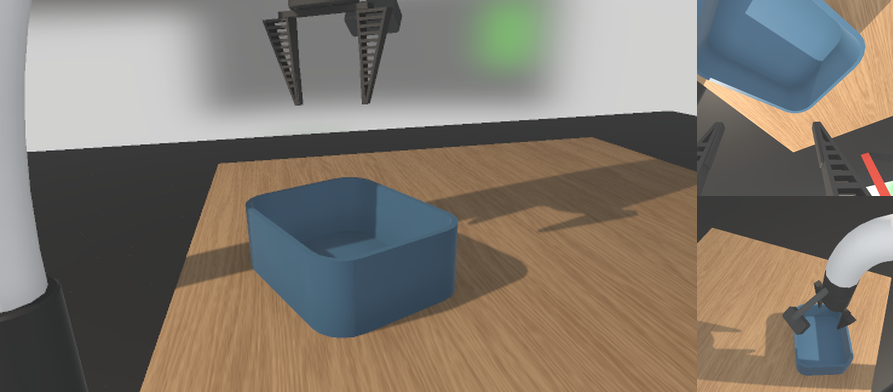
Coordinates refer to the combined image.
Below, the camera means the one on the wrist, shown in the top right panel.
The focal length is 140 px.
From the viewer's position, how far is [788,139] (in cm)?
46.9

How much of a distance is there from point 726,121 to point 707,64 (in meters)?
1.486

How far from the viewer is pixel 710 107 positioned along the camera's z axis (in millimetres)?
1369

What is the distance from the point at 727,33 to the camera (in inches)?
9.00

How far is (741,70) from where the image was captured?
0.838ft

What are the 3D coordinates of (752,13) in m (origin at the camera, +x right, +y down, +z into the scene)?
(-0.064, -0.128, 0.215)

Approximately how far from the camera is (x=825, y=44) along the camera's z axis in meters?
0.265

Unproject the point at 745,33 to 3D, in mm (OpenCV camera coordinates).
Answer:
(-81, -106, 233)

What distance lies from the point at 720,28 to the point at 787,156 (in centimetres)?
225.6

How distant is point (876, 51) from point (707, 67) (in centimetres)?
30.2

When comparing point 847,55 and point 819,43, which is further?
point 819,43

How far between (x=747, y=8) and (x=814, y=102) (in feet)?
0.595

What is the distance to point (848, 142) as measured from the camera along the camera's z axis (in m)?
2.137

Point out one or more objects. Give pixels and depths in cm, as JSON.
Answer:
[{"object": "bin", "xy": [773, 49], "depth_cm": 25.7}]

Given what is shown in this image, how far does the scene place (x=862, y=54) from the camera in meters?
0.206

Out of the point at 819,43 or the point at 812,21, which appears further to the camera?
the point at 819,43

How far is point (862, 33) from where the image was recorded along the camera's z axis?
26.4 centimetres
